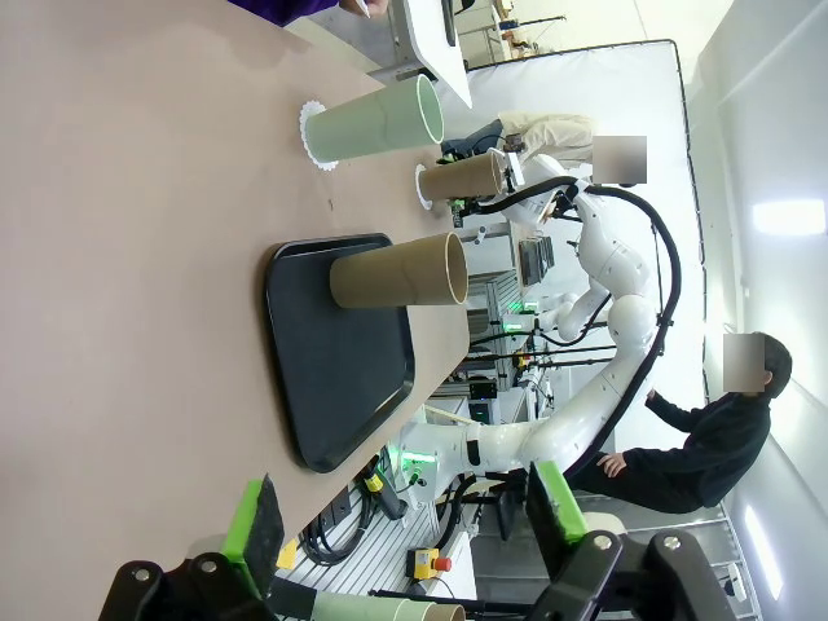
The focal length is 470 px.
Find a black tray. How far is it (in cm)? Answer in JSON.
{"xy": [343, 359], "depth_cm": 59.5}
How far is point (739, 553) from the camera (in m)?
2.792
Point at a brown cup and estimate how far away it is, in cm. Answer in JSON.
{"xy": [421, 272], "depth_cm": 51.9}
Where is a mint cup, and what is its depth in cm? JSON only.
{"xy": [395, 117], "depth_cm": 50.0}
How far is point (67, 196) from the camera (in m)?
0.257
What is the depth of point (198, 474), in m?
0.352
